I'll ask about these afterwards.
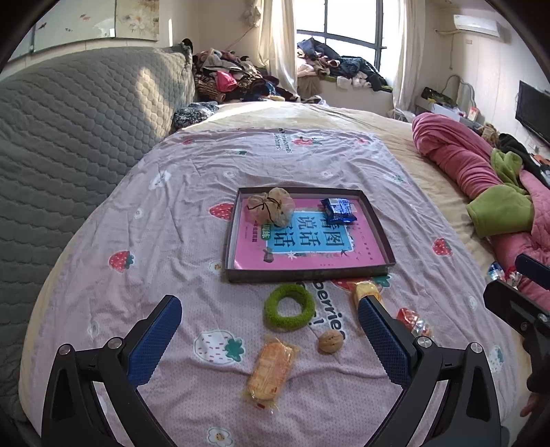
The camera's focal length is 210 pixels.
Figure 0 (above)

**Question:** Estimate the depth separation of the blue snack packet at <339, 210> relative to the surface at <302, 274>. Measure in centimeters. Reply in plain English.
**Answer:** Around 10.0 centimeters deeper.

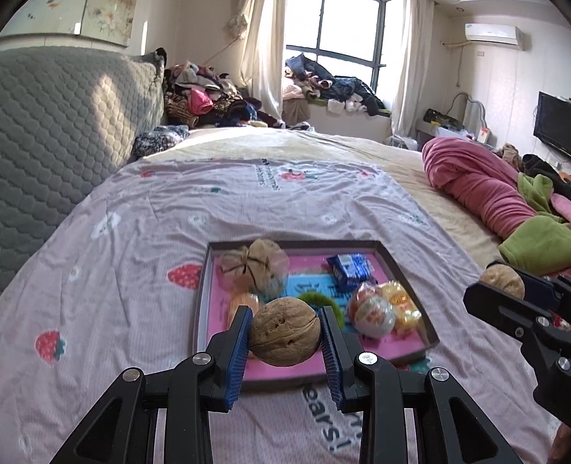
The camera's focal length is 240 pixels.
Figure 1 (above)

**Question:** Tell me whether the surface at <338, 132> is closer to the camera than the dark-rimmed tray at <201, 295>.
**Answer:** no

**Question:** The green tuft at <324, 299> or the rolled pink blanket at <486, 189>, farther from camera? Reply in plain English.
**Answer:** The rolled pink blanket sits farther back.

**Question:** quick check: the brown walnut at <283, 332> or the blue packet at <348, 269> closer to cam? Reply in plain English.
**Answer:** The brown walnut is closest.

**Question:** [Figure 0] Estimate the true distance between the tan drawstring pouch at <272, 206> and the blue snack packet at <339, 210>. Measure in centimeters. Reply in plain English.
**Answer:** Just about 14.5 centimeters.

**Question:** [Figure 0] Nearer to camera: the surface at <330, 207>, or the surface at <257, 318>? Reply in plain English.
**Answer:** The surface at <257, 318>.

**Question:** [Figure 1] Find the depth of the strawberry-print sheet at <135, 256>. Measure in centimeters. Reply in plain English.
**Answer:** Maybe 36.1 centimeters.

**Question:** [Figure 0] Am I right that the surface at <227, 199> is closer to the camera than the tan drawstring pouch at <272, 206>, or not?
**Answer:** no

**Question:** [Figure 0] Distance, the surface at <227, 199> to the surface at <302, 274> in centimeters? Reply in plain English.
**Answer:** It comes to 27.0 centimeters.

